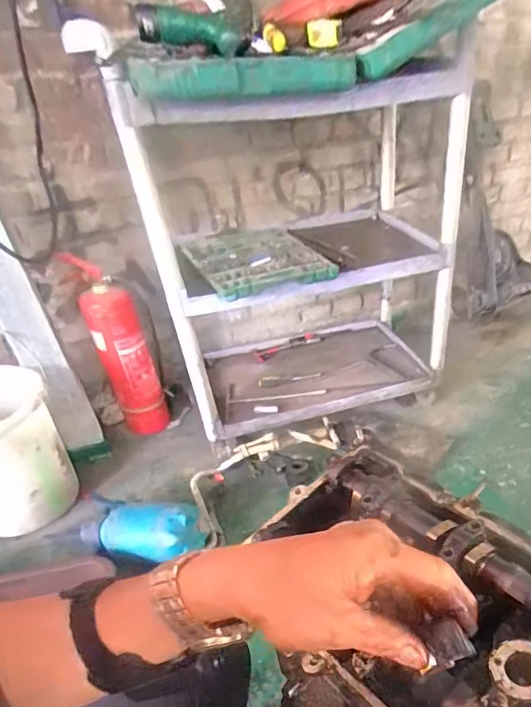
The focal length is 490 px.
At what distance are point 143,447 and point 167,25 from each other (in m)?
0.863

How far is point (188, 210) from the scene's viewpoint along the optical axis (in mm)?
1647

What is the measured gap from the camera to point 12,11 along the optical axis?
4.215 feet

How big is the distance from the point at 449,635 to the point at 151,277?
5.018ft

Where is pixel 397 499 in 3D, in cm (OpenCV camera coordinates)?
(11.1, 12.4, 38.9)

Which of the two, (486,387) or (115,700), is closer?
(115,700)

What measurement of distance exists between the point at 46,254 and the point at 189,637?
1.321 meters

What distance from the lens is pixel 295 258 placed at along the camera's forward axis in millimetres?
1291

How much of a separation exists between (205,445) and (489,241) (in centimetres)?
112.8

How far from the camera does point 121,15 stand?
4.630 ft

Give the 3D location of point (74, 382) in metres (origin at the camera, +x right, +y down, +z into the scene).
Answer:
(-0.452, 0.105, 1.330)

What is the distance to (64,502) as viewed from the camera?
1302 mm

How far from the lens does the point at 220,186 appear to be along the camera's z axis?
1.671m

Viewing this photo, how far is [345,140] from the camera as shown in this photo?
5.493ft

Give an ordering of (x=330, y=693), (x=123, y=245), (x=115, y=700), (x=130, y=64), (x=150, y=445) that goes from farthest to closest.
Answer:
(x=123, y=245) → (x=150, y=445) → (x=130, y=64) → (x=330, y=693) → (x=115, y=700)

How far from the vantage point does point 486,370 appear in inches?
60.08

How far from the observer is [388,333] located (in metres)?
1.692

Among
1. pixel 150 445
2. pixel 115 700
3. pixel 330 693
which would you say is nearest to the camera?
pixel 115 700

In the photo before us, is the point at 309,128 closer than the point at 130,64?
No

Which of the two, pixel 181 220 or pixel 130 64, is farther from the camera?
pixel 181 220

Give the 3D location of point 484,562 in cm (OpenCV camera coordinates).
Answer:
(15.9, 15.1, 31.2)

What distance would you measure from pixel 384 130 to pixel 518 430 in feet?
2.859

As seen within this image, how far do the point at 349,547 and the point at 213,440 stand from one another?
1.151 metres
